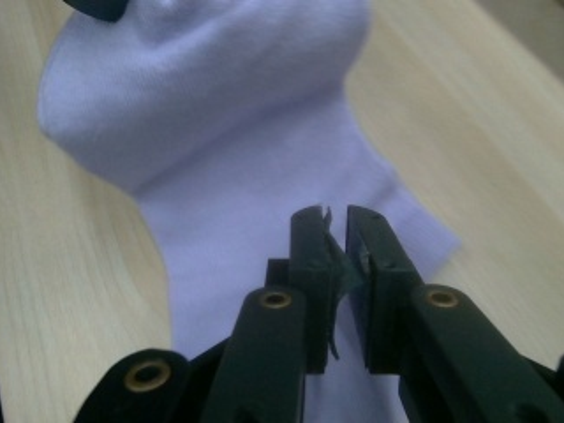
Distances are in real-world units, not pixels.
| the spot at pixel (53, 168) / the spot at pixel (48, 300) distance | 5 cm |
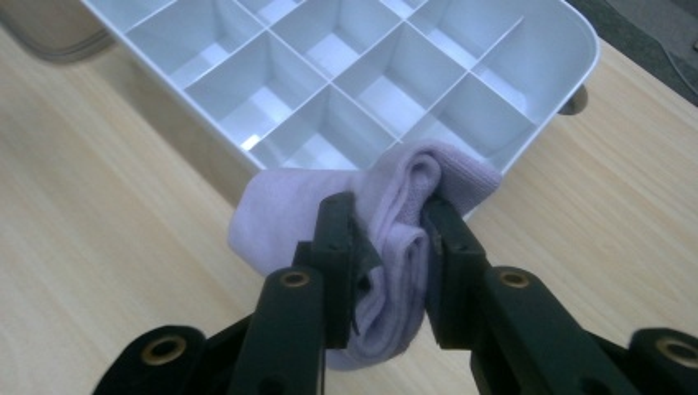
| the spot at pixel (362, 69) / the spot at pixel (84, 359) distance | 28 cm |
